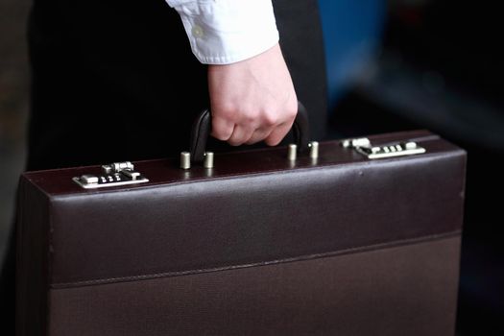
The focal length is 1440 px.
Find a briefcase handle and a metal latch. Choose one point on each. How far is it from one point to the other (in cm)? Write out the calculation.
Briefcase handle: at (207, 126), depth ~ 136.1 cm
Metal latch: at (383, 149), depth ~ 145.7 cm
Gap across the image ~ 17.6 cm
Depth gap = 145.7 - 136.1 = 9.6 cm
Distance = sqrt(gap across the image**2 + depth gap**2) = sqrt(17.6**2 + 9.6**2) = 20.0 cm
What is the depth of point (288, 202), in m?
1.389
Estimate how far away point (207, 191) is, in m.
1.342
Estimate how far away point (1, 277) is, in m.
1.579
